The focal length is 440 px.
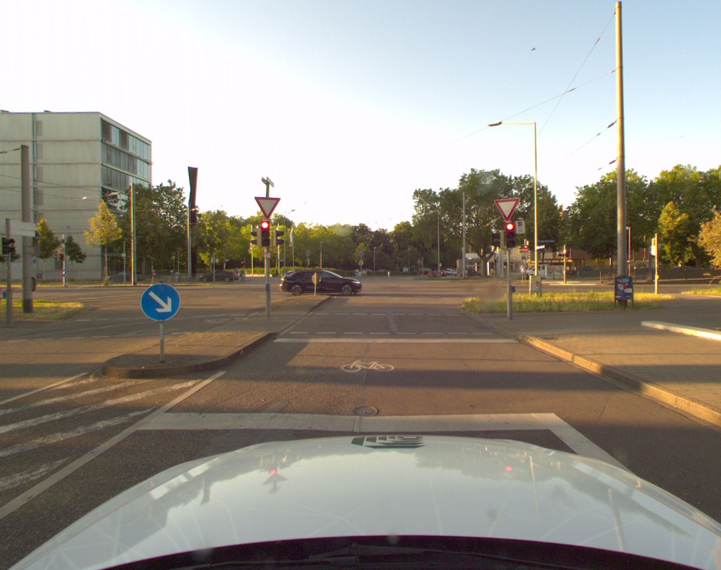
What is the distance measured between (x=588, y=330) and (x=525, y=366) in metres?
4.23

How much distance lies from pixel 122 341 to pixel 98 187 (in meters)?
71.4

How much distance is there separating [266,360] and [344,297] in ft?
54.2

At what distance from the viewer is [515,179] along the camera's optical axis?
67960 millimetres

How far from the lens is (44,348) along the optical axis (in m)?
10.3

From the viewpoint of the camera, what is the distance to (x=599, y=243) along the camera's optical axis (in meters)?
57.6

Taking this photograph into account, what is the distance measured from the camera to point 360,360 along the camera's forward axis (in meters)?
7.88

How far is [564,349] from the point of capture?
8017 mm

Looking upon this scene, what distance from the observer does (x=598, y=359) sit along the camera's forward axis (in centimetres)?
694

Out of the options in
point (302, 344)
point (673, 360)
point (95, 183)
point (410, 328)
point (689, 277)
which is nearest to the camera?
point (673, 360)

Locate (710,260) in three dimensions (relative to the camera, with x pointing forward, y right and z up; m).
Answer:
(10.02, 8.40, 0.58)

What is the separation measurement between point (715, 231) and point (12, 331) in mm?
19553

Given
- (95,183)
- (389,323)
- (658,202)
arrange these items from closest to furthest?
(389,323) < (658,202) < (95,183)

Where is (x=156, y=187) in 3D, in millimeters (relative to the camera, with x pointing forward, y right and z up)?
(74092, -33843, 16116)

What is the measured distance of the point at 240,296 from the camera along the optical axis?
26449mm

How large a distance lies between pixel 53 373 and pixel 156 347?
166 cm

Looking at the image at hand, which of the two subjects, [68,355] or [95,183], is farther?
[95,183]

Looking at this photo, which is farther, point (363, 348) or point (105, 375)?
point (363, 348)

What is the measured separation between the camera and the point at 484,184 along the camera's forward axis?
206 ft

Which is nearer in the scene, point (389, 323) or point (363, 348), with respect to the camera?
point (363, 348)

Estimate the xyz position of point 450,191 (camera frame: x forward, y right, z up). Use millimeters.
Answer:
(70257, 14999, 15162)

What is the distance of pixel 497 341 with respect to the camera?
9753mm

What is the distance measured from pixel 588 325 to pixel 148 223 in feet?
203
